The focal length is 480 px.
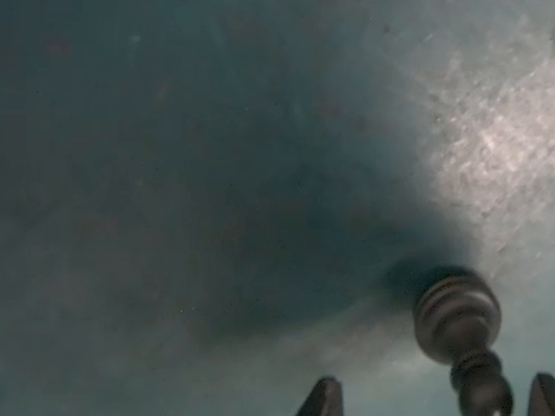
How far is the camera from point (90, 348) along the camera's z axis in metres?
0.124

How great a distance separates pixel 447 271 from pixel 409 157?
28 mm

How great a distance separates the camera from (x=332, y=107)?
97 mm

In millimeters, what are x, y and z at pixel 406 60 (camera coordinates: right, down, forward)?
(25, -27, 91)

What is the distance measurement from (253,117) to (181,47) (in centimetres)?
1.7

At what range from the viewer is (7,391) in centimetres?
12.9

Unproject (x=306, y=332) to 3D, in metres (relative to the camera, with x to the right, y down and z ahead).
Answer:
(0.008, 0.026, 0.118)

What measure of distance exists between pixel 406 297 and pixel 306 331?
0.078ft

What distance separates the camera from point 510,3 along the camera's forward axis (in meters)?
0.084

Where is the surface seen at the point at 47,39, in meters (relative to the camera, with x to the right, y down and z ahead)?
(-0.038, -0.029, 0.099)

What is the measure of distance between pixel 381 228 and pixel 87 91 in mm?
61

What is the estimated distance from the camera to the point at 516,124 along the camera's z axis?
93mm

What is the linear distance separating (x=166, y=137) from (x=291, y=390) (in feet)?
0.204

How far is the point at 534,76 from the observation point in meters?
0.089

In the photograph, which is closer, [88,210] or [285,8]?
[285,8]

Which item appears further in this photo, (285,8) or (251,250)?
(251,250)

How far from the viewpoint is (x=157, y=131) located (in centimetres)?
10.3

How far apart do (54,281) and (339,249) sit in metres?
0.056

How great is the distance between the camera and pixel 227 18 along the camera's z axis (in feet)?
0.306

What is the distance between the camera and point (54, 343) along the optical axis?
12.4 cm
